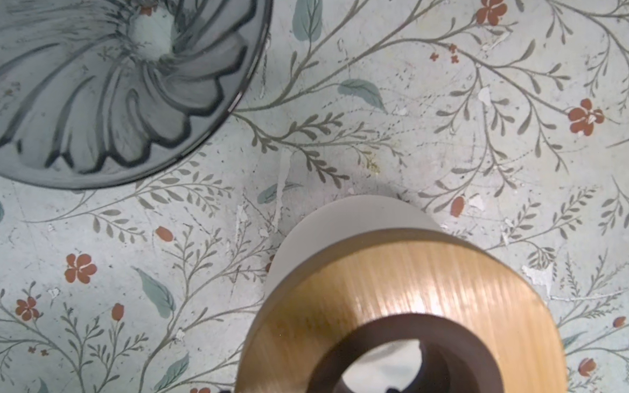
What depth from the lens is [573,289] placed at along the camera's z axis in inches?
8.53

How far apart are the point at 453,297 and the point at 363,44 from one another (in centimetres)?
12.8

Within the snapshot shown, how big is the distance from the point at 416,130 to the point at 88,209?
0.570ft

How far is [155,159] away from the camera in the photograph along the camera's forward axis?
0.349ft

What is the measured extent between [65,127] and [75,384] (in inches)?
6.11

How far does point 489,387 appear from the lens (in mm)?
105

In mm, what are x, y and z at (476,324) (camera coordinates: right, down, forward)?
(44, 33, 100)

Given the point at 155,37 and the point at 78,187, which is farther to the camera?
the point at 155,37

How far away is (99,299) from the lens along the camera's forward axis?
0.629 feet

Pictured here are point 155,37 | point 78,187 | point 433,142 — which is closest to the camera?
point 78,187

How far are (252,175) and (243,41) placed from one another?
91mm

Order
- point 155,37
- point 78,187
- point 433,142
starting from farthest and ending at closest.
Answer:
point 433,142 → point 155,37 → point 78,187

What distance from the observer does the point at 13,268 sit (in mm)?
185

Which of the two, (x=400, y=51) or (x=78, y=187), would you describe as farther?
(x=400, y=51)

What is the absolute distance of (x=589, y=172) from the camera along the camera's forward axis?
0.204m

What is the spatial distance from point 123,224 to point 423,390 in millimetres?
158

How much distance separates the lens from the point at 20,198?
0.180m

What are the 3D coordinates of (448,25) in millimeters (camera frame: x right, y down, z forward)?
(67, -79, 184)

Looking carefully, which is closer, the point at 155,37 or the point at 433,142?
the point at 155,37

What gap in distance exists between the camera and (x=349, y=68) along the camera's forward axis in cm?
18.3

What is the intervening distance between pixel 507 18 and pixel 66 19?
21.3 cm

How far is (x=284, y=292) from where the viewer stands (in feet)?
0.314

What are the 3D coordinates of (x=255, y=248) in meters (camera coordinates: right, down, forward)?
(-0.032, 0.027, 0.195)
